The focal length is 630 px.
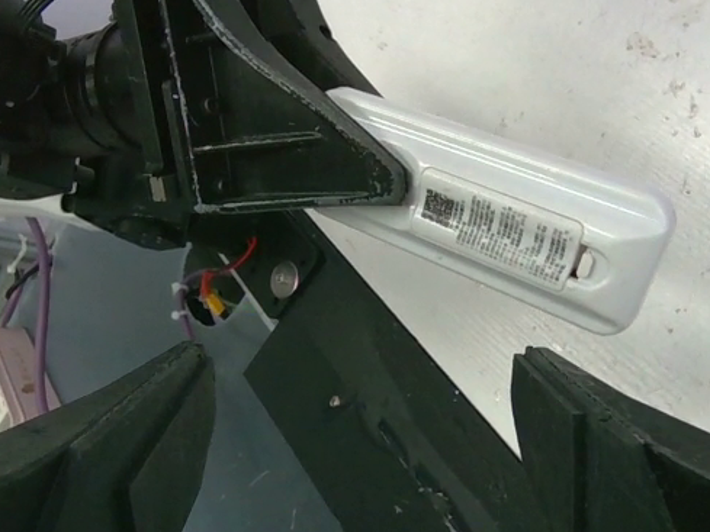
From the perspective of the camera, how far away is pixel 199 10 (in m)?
0.227

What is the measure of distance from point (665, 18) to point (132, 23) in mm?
289

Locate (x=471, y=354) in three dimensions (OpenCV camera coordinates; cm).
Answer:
(7.3, 5.6, 39.6)

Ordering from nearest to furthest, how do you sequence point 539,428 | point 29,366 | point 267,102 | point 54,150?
point 539,428 → point 267,102 → point 54,150 → point 29,366

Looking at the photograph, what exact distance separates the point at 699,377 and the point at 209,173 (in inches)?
10.10

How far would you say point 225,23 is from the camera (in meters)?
0.217

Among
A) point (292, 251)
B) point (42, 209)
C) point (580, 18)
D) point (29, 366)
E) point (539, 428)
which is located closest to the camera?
point (539, 428)

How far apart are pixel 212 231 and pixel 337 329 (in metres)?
0.132

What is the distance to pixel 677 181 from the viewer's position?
33.4 cm

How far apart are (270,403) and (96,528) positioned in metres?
0.414

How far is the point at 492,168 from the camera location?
19.6 cm

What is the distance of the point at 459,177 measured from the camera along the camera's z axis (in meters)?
0.203

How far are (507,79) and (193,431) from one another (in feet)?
1.126

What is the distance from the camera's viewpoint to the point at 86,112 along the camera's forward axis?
10.81 inches

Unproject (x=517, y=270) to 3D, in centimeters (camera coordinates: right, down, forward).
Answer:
(5.2, 0.1, 19.9)

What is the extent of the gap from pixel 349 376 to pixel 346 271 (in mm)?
77

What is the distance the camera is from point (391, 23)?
0.485 metres

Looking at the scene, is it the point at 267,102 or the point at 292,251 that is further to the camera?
the point at 292,251

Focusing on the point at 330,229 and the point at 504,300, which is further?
the point at 330,229

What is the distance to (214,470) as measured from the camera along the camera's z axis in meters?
0.527

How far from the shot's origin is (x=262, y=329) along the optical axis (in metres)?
0.518

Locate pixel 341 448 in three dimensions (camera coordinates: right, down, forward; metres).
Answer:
(-0.009, 0.130, 0.445)
